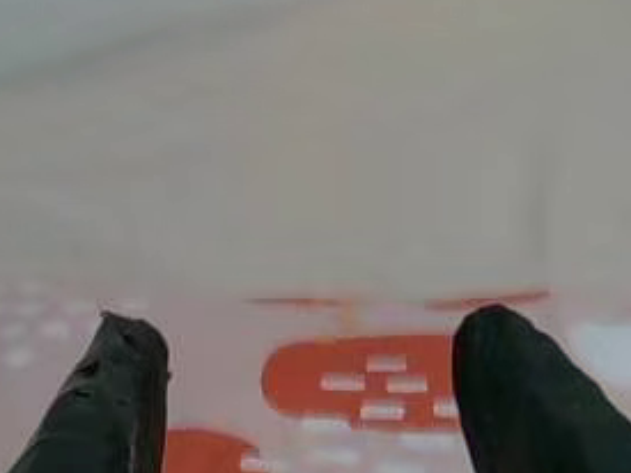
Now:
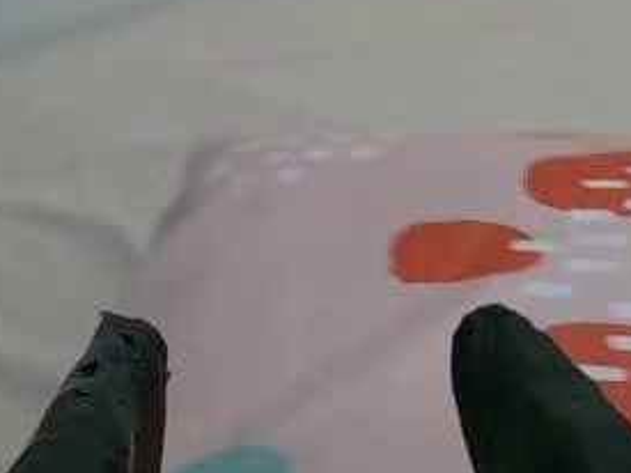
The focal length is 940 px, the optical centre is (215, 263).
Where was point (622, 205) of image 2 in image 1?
[359, 412]
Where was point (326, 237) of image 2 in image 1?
hidden
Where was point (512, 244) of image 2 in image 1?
[242, 462]
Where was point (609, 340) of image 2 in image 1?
out of view
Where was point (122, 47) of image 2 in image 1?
out of view
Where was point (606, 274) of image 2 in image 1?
out of view
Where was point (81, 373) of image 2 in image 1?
on the gripper
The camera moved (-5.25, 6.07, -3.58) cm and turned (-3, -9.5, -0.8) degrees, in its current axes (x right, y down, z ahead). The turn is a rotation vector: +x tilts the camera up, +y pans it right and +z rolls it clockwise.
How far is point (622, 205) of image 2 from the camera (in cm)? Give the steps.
Same point in image 1: (359, 412)
Lens distortion: small
Corrected for the turn = (359, 412) rotated by (3, 9.5, 0.8) degrees = (521, 370)
Disparity in y = 370 - 205 = 165 px
Pixels from centre = 370 - 263 = 107 px
Depth = (focal length × move down - pixels from centre × move ahead) / disparity = (940 × 6.07 - 107 × (-3.58)) / 165 = (5705.8 - (-383.06)) / 165 = 6088.86 / 165 = 36.9 cm
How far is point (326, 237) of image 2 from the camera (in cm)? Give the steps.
Same point in image 1: hidden, so can't triangulate
Depth ≈ 40.6 cm
